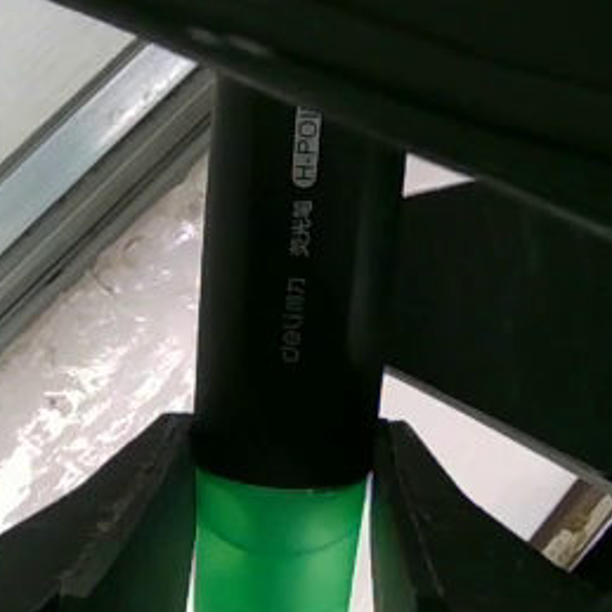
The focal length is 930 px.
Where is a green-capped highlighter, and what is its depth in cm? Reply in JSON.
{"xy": [306, 194], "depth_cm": 11.7}
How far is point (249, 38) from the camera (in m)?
0.061
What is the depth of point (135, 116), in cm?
30.7
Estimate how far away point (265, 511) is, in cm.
13.4
